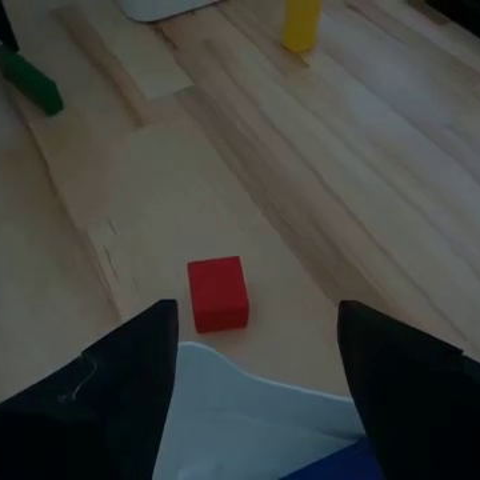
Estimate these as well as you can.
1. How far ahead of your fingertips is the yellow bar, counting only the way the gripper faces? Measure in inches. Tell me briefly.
12.3 inches from the fingertips.
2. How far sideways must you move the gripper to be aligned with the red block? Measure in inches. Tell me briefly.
Close to 0.5 inches to the left.
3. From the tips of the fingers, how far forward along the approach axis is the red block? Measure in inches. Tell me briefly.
About 4.3 inches.
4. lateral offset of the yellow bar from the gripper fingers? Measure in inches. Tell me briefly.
Looks like 2.0 inches to the right.
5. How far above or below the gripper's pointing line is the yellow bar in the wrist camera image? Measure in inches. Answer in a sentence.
It's 3.5 inches up.
